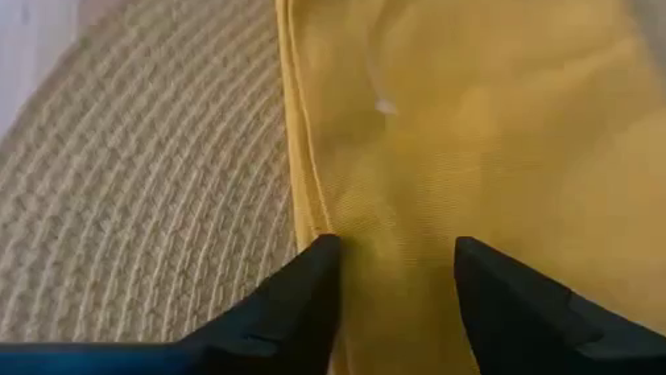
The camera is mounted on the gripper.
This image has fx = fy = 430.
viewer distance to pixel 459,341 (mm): 106
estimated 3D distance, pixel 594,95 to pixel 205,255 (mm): 126
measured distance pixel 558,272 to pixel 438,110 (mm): 57
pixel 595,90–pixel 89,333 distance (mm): 158
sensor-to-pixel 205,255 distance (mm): 112
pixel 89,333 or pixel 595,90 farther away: pixel 595,90
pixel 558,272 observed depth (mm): 114
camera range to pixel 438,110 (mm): 127
